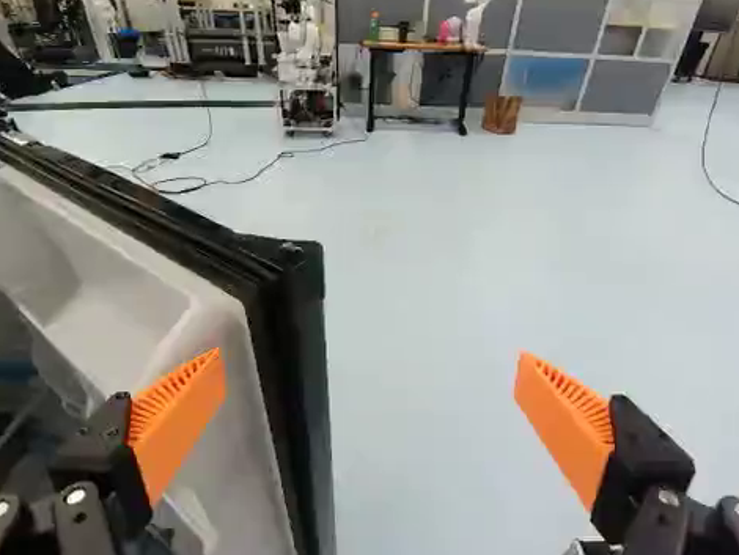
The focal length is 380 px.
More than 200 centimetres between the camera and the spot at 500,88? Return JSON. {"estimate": true}
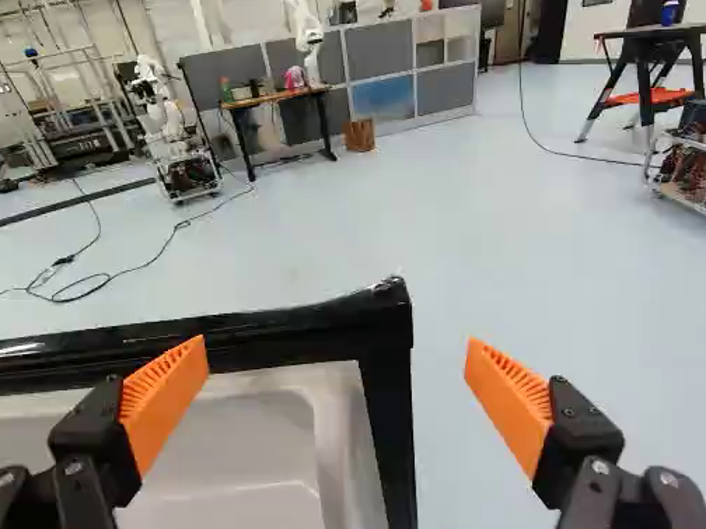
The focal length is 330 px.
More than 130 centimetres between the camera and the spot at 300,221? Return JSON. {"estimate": true}
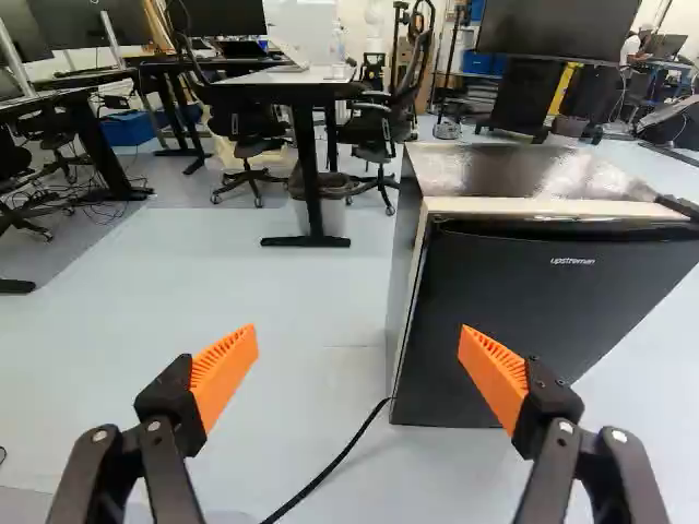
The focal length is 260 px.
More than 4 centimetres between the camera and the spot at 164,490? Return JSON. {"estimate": true}
